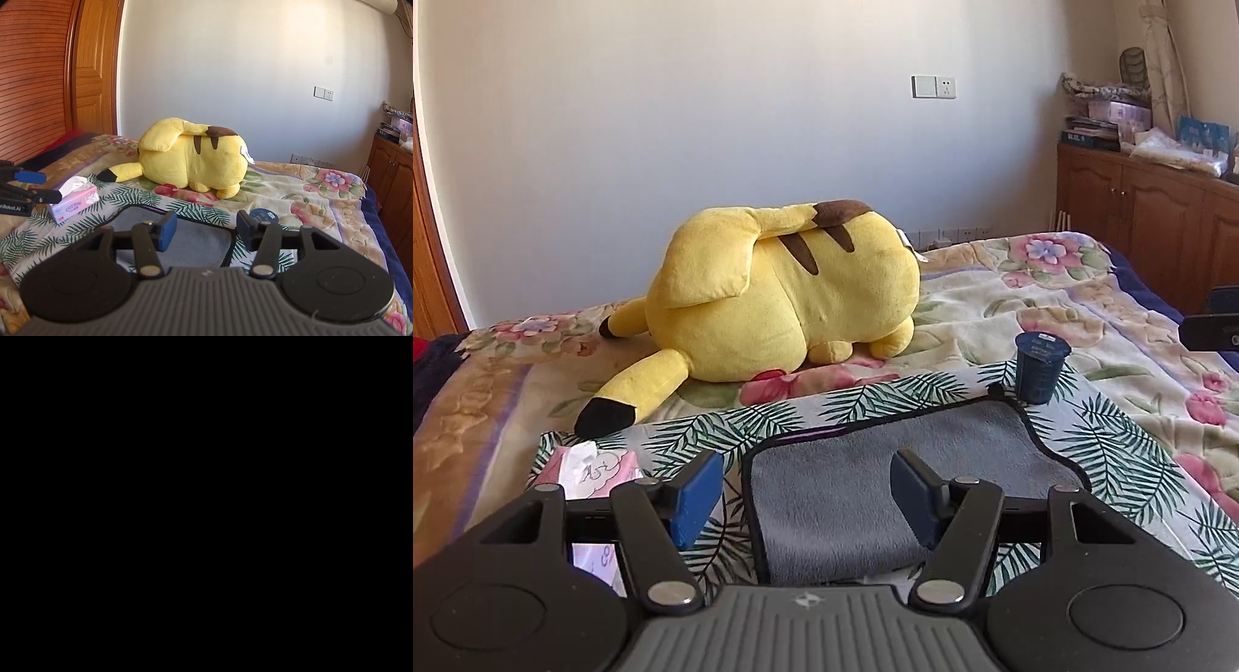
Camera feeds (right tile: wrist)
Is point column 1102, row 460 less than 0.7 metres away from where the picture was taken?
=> Yes.
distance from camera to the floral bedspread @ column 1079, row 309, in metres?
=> ~0.724 metres.
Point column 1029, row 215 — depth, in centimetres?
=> ~170.9 centimetres.
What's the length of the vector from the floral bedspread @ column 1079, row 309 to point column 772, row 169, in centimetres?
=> ~111.2 centimetres.
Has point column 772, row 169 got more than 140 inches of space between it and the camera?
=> No.
